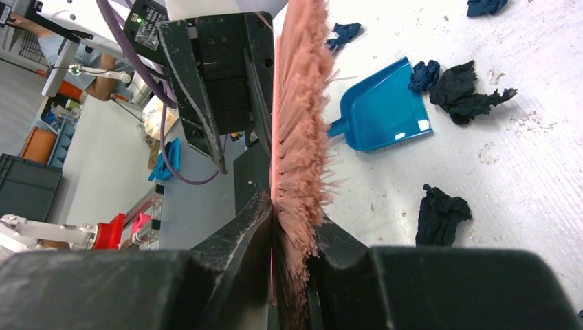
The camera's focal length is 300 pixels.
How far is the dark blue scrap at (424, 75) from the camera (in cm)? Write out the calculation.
Actual span ≈ 4.6 cm
Edges: (419, 93), (430, 60)
Apparent span = √((430 - 419)² + (93 - 60)²) = 35 px
Distance from the camera = focal length · actual span / apparent span = 300 · 4.6 / 35 = 39.4 cm
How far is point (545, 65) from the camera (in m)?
0.302
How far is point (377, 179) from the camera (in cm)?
40.3
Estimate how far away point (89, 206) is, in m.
2.418
